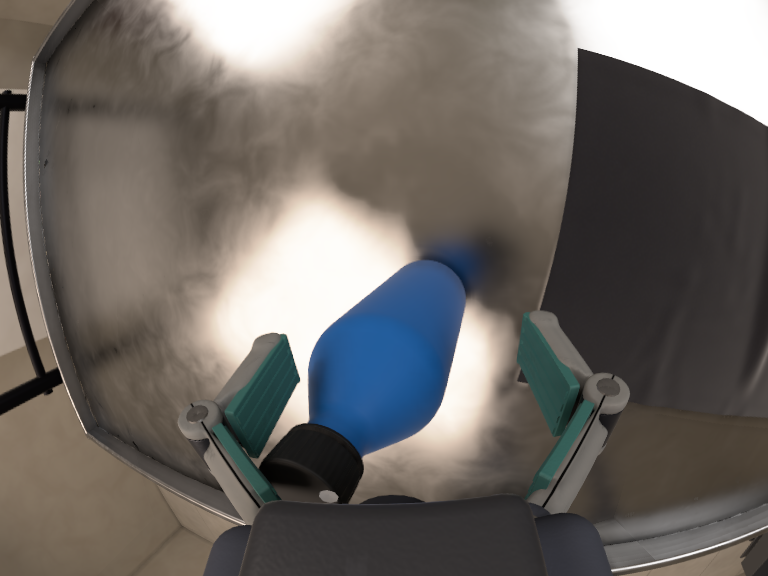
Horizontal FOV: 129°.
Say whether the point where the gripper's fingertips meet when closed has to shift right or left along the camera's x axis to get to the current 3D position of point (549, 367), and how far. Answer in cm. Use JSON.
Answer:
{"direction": "right", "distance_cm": 4.7}

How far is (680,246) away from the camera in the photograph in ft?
0.69

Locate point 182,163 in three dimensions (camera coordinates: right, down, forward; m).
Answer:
(-0.242, -0.150, 0.341)

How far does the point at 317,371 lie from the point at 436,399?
53mm

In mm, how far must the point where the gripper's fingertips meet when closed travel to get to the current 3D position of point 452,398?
201

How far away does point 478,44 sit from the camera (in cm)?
22.4

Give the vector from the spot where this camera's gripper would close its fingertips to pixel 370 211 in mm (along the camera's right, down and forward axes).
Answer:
(-19, -89, 154)

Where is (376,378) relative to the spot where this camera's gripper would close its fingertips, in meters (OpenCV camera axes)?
(-0.010, 0.011, -0.008)

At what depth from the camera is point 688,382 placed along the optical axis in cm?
22.9

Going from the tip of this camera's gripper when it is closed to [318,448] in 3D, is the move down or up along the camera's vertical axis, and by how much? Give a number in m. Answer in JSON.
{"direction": "down", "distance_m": 0.024}

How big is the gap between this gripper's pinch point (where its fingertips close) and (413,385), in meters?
0.02

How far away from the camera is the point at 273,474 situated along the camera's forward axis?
8.9cm

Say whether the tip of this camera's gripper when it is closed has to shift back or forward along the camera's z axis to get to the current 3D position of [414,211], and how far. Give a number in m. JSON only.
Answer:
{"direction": "forward", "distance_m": 0.143}

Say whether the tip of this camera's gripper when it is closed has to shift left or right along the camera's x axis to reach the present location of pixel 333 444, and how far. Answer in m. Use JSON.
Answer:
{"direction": "left", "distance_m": 0.023}

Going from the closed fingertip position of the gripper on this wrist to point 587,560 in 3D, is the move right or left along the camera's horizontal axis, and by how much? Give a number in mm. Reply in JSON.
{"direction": "right", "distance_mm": 24}

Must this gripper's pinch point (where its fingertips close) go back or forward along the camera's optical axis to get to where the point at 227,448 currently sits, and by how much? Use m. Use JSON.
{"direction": "back", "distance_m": 0.056}

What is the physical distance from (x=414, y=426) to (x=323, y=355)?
49 mm

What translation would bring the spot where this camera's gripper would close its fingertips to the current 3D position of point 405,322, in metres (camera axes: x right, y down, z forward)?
(0.002, -0.008, 0.014)

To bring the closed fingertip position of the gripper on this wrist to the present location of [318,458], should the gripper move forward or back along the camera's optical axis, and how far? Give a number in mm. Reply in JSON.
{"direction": "back", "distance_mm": 45}

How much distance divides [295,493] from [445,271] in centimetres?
20.0
